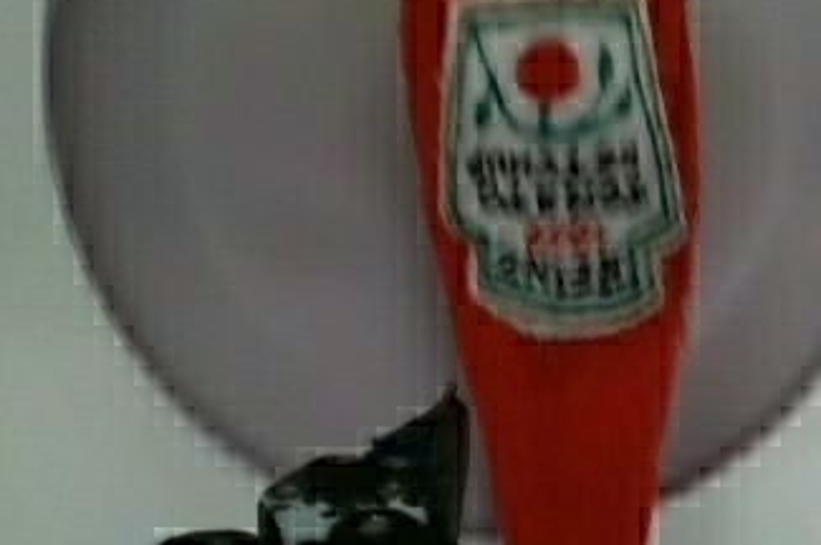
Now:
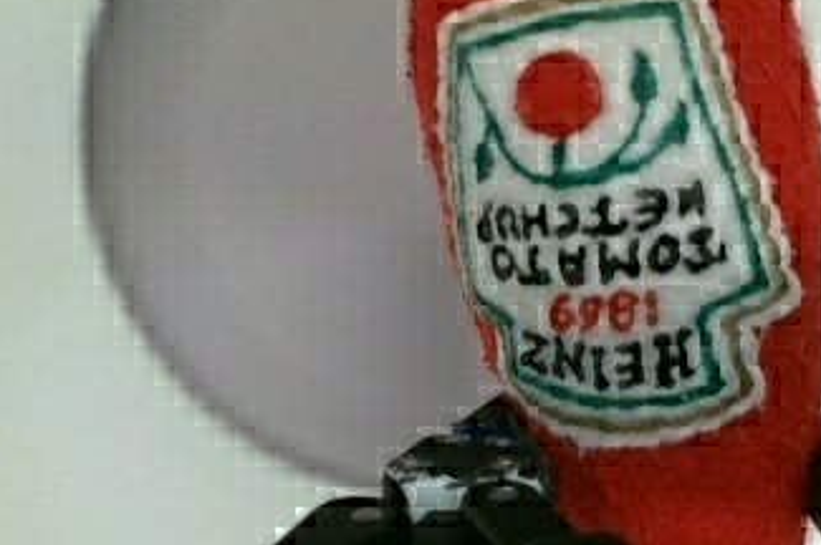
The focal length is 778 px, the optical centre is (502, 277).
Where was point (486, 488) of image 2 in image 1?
on the gripper
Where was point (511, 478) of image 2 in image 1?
on the gripper
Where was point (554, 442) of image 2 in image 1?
moved
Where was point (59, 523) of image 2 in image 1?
out of view
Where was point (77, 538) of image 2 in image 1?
out of view
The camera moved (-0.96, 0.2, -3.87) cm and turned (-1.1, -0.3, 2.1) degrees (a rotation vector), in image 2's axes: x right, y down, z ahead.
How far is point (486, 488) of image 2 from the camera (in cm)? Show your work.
Match in image 1: it moves with the camera, so can't triangulate
Estimated depth ≈ 11.2 cm
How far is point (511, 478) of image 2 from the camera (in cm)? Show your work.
Match in image 1: it moves with the camera, so can't triangulate
Estimated depth ≈ 11.5 cm
